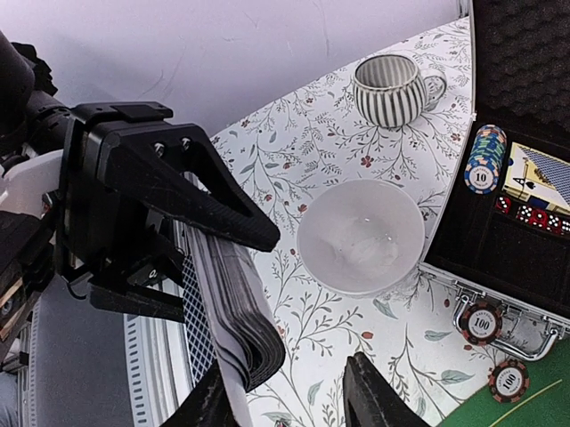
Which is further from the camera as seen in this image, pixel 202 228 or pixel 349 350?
pixel 349 350

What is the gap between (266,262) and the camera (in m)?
0.364

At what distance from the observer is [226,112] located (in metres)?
0.596

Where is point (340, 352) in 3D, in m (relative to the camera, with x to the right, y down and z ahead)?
(0.053, 0.139, 0.275)

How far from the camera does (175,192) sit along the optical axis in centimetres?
10.8

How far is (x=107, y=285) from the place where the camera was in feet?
0.432

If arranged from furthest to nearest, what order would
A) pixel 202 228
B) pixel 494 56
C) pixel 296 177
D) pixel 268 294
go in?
pixel 296 177 > pixel 268 294 > pixel 494 56 > pixel 202 228

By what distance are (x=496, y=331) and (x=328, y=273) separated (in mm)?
168

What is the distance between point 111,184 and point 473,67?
337 millimetres

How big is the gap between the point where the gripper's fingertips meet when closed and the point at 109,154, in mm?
100

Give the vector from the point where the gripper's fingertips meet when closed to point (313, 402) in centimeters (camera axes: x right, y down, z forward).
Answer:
(2.5, 13.4, 16.4)

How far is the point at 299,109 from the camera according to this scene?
494 mm

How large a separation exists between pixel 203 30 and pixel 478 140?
0.466 metres

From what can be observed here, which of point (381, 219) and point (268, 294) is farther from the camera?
point (268, 294)

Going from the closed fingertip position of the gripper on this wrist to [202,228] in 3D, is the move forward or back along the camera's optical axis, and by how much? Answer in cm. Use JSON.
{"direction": "forward", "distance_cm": 2.1}

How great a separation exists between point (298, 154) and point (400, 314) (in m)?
0.265

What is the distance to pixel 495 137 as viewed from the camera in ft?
0.918

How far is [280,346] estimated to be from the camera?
0.317 feet

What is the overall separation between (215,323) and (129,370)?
15.24 inches

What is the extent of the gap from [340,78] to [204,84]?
0.256 m

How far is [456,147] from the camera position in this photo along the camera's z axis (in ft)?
1.116

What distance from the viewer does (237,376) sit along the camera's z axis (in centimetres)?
7.8

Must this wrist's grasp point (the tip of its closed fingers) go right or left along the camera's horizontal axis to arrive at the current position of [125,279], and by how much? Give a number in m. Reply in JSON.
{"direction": "left", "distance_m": 0.086}

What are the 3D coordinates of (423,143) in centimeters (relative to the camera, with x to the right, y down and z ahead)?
(17.8, -8.9, 36.3)

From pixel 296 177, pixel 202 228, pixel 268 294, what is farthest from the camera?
pixel 296 177

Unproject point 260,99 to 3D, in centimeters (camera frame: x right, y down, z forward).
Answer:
(-5.4, -23.2, 59.5)

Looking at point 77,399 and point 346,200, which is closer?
point 346,200
